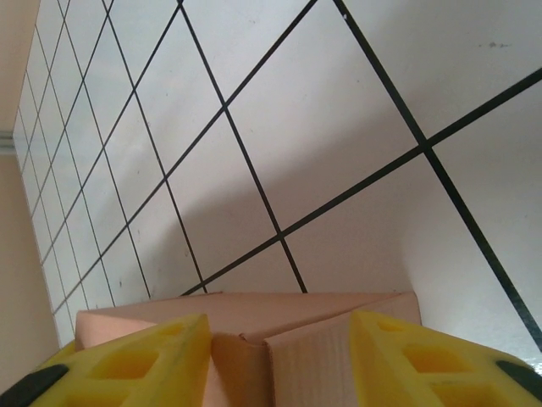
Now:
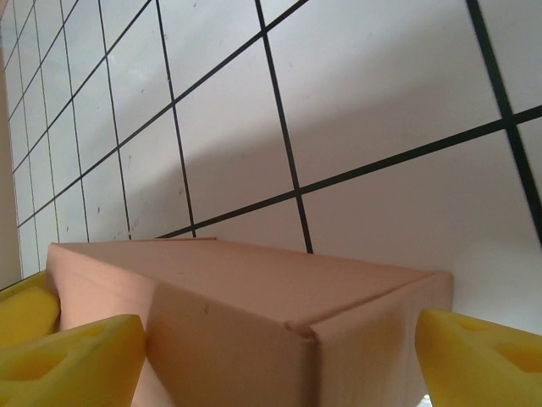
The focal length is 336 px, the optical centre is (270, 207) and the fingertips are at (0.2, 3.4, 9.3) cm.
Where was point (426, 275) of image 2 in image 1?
[392, 296]
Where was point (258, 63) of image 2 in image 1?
[226, 132]
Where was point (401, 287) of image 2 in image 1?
[358, 308]
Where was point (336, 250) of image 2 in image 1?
[323, 282]
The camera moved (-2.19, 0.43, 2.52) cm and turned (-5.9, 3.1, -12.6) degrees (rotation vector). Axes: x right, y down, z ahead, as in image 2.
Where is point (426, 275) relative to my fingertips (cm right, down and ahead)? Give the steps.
Same point in image 1: (392, 296)
Lens distortion: small
Corrected for the turn = (392, 296) rotated by (5.9, -3.1, 12.6) degrees = (352, 280)
Parallax in x = 352 - 426 = -74 px
Pixels from centre = 352 - 270 = 82 px
Depth = (focal length * move right - pixels from centre * move ahead) / parallax = (336 * (-2.19) - 82 * 2.52) / (-74) = (-735.84 - 206.64) / (-74) = -942.48 / (-74) = 12.7 cm
Right of the camera = (x - centre x) * depth / focal length = (426 - 270) * 12.7 / 336 = 5.9 cm
Down from the camera = (y - centre y) * depth / focal length = (275 - 207) * 12.7 / 336 = 2.6 cm
Offset = (right, down, depth) - fingertips = (5.9, 2.6, 12.7) - (0.2, 3.4, 9.3) = (5.7, -0.8, 3.4) cm
Is that point where the fingertips would close? no
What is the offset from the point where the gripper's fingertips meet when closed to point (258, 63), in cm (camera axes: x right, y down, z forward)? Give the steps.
Same point in image 1: (226, 132)
Lens distortion: small
Corrected for the turn = (226, 132) rotated by (5.9, -3.1, 12.6) degrees = (228, 84)
Parallax in x = 228 - 258 = -30 px
Pixels from centre = 228 - 270 = -42 px
Depth = (focal length * move right - pixels from centre * move ahead) / parallax = (336 * (-2.19) - (-42) * 2.52) / (-30) = (-735.84 - (-105.84)) / (-30) = -630 / (-30) = 21.0 cm
Right of the camera = (x - centre x) * depth / focal length = (258 - 270) * 21.0 / 336 = -0.8 cm
Down from the camera = (y - centre y) * depth / focal length = (63 - 207) * 21.0 / 336 = -9.0 cm
Offset = (right, down, depth) - fingertips = (-0.8, -9.0, 21.0) - (0.2, 3.4, 9.3) = (-1.0, -12.4, 11.7) cm
Is that point where the fingertips would close? no
